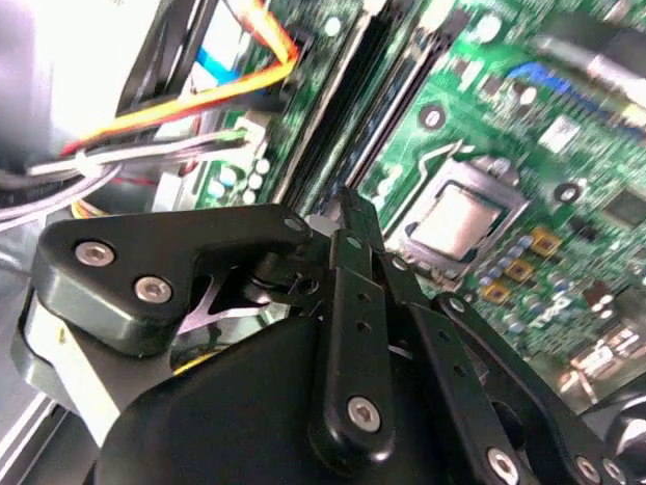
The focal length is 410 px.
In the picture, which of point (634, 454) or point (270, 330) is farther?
point (634, 454)

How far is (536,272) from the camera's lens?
8.57 inches

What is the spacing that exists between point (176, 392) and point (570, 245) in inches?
8.19

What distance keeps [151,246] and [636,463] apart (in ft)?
0.73

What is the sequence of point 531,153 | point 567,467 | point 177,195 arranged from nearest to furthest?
1. point 567,467
2. point 531,153
3. point 177,195

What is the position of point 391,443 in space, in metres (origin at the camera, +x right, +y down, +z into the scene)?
(0.011, 0.031, 0.064)

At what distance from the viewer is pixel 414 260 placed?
0.22m

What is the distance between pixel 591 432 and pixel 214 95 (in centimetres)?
13.9

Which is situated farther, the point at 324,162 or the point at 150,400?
the point at 324,162

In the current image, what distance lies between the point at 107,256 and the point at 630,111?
0.411 feet

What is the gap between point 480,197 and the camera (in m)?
0.19

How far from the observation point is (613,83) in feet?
0.34

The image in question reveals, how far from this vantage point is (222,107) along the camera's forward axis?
0.454 feet

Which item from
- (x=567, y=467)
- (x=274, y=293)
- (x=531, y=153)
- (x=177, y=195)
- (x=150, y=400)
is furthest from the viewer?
(x=177, y=195)

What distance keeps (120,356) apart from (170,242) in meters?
0.03

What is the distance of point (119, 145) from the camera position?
14.1 cm

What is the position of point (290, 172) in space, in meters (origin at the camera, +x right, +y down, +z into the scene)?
(-0.015, -0.031, 0.184)

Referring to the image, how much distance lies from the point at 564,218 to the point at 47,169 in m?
0.22

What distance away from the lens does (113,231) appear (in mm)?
83

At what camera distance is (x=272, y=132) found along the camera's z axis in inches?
7.27

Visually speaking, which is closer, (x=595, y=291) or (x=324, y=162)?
(x=324, y=162)

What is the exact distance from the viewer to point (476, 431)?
7.2 centimetres

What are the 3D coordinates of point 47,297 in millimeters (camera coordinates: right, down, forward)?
(-49, 10, 71)
